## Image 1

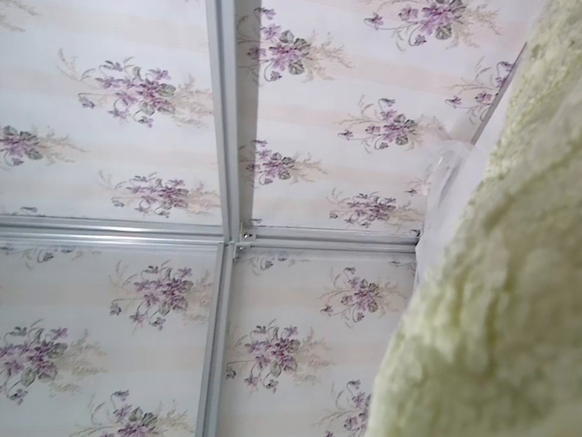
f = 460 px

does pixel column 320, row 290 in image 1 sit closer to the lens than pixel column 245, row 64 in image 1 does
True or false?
False.
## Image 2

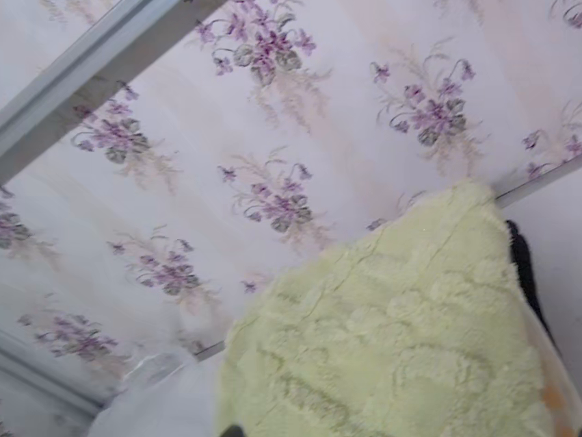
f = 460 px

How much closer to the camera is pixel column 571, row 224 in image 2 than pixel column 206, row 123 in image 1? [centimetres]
33.9
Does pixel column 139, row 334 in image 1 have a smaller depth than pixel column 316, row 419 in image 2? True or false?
False.
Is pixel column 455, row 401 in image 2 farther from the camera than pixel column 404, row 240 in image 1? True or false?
False.
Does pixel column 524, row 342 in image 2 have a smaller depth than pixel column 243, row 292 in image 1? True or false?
True.
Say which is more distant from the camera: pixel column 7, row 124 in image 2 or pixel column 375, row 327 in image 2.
pixel column 7, row 124 in image 2
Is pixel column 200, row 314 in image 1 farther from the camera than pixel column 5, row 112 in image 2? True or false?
True.
